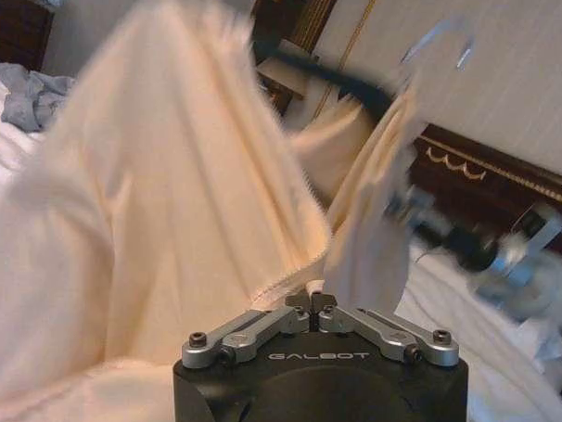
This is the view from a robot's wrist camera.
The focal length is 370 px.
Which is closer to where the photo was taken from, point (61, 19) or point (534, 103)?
Out of point (61, 19) and point (534, 103), closest to the camera is point (534, 103).
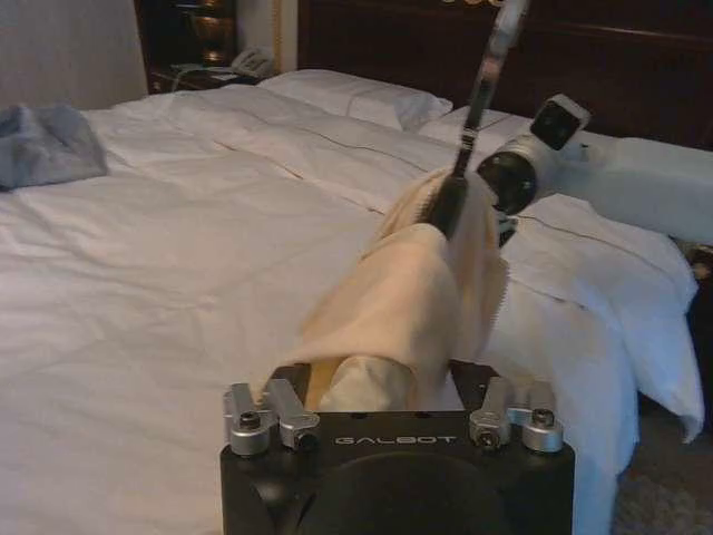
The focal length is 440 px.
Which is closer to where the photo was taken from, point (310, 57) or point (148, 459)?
Out of point (310, 57) and point (148, 459), closest to the camera is point (148, 459).
